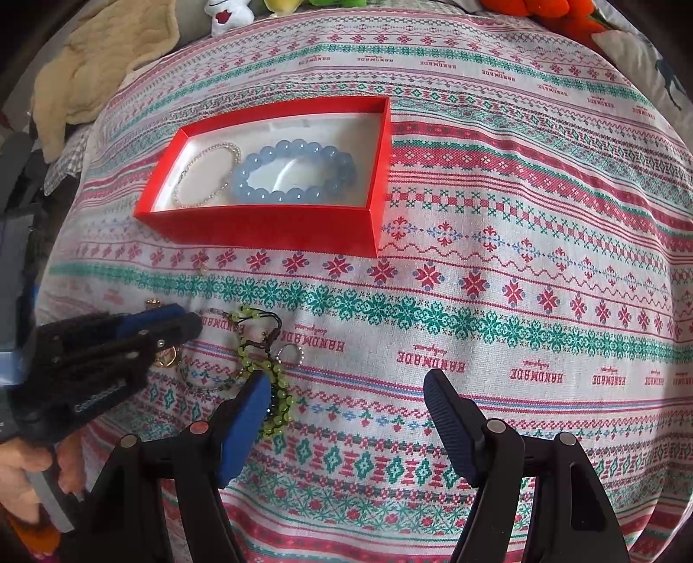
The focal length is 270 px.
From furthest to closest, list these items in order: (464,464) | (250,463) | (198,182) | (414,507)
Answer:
1. (198,182)
2. (250,463)
3. (414,507)
4. (464,464)

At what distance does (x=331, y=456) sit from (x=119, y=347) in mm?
133

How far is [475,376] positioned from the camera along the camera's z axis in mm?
138

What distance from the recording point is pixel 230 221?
14.3 cm

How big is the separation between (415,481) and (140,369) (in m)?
0.17

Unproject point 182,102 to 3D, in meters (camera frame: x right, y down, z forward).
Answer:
(-0.244, -0.299, 0.252)

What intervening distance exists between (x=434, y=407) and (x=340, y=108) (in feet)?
0.60

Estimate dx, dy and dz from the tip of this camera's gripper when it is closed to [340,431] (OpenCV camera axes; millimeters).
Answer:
(-5, 36, 12)

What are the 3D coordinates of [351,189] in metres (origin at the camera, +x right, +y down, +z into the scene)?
(0.002, -0.062, 0.136)

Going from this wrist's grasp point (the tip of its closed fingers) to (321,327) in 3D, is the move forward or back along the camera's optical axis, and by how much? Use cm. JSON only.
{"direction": "forward", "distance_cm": 3.0}

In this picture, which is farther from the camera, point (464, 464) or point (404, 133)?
point (404, 133)

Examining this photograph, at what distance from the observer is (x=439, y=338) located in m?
0.15

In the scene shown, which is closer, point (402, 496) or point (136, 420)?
point (402, 496)

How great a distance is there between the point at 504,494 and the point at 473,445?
0.067ft

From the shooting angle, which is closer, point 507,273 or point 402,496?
point 402,496

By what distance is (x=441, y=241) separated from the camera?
0.524 feet

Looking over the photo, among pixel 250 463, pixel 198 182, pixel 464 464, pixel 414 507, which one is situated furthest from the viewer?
pixel 198 182

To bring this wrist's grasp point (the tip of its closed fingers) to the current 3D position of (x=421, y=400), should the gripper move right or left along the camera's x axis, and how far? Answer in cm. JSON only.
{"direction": "right", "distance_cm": 4.1}

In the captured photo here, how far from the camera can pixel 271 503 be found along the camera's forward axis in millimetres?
125

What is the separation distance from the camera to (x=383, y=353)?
0.487 feet

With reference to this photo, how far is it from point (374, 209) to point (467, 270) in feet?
0.23

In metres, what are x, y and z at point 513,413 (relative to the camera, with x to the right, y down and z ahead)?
(0.101, 0.066, 0.130)

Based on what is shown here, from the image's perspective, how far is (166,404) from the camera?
0.16 metres

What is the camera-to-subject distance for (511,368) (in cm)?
13.5

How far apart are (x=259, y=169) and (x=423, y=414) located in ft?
0.60

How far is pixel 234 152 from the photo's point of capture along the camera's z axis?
164mm

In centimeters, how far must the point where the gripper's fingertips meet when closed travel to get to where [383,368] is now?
2.6
